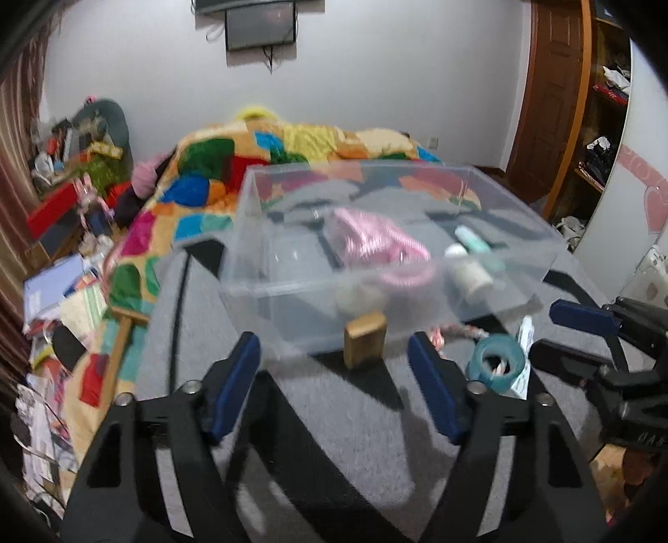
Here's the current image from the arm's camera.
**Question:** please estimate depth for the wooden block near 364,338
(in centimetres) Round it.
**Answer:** 14 centimetres.

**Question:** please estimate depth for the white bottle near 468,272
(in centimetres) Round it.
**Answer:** 14 centimetres.

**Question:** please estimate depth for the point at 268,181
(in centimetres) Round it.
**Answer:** 23 centimetres.

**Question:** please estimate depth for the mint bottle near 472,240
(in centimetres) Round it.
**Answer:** 25 centimetres.

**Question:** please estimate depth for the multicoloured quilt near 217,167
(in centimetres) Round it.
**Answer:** 56 centimetres.

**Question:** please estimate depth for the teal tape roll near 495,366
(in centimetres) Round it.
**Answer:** 15 centimetres.

